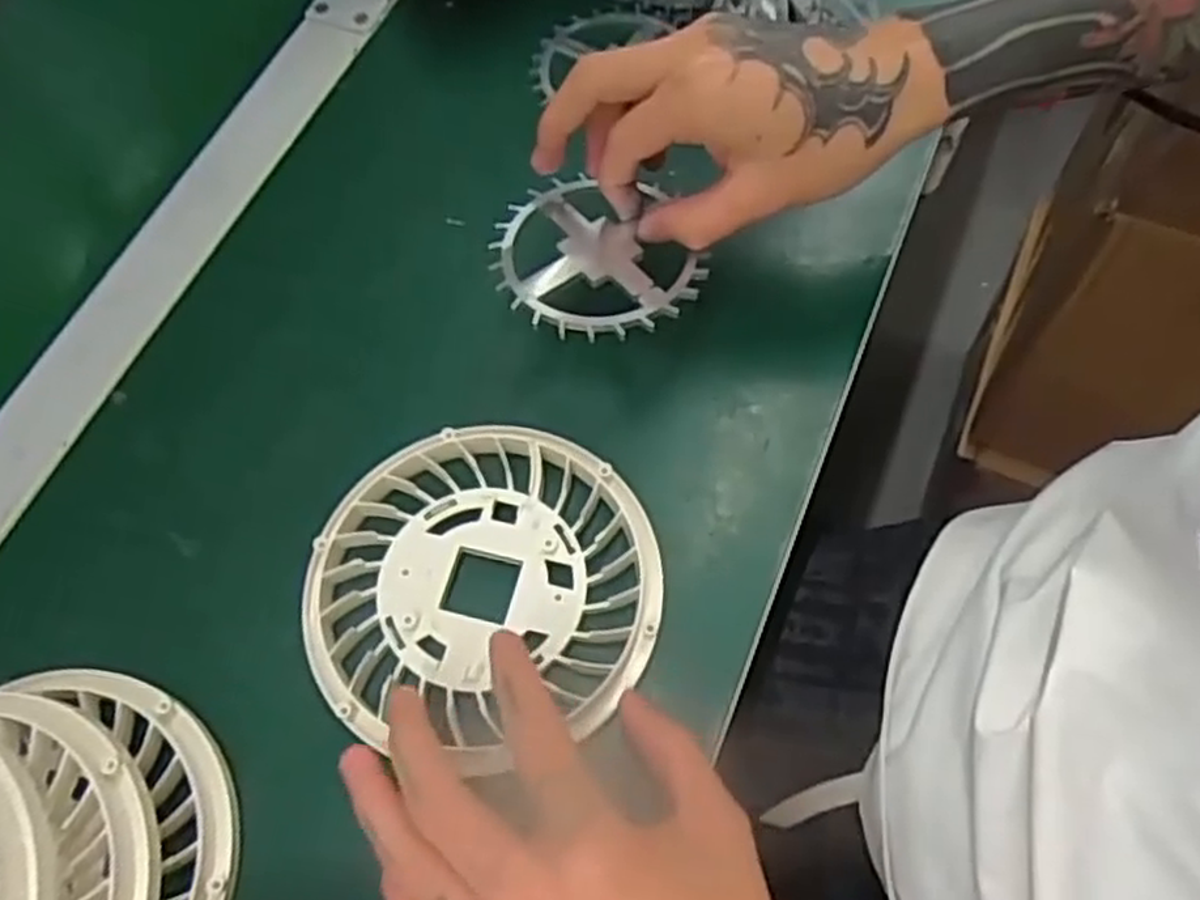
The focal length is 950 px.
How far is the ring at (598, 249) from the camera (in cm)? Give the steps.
Edge pixels: (509, 206), (677, 316)
True size ≈ 8.1 cm
Size in pixels = sqrt((677 - 509)^2 + (316 - 206)^2) = 201 px
Depth = focal length * true size / size in pixels = 950 * 8.1 / 201 = 38.3 cm
